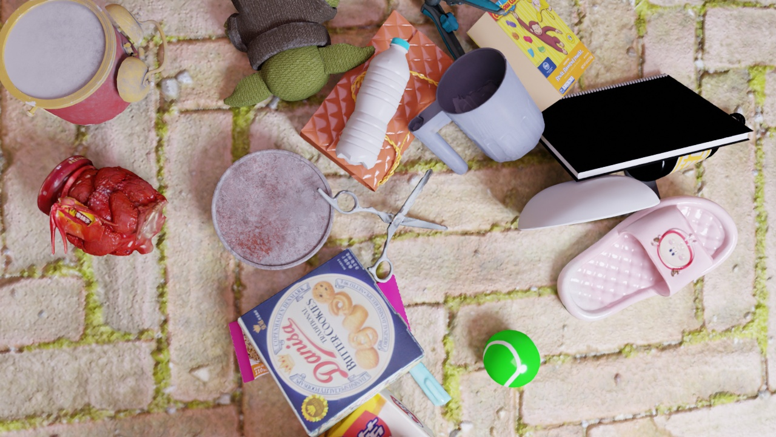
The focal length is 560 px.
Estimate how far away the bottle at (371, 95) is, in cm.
57.6
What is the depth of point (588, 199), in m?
0.594
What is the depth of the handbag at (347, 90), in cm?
63.1
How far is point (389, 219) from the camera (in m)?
0.620
